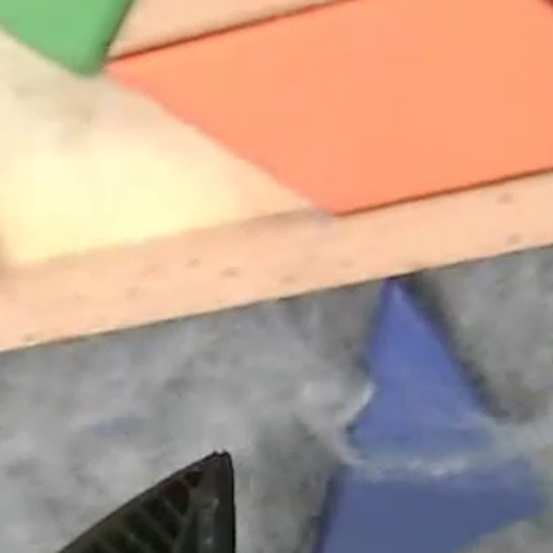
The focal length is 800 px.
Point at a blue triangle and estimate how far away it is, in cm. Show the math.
Location: (411, 464)
Edges: (345, 443), (542, 497)
Span in pixels = √((542 - 345)² + (497 - 443)²) = 204 px
Actual span ≈ 3.5 cm
Distance from the camera = focal length × actual span / span in pixels = 800 × 3.5 / 204 = 13.7 cm
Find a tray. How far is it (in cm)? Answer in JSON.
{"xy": [330, 252], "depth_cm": 11.2}
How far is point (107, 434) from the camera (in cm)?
13.7
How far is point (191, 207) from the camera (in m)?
0.12
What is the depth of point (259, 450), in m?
0.14
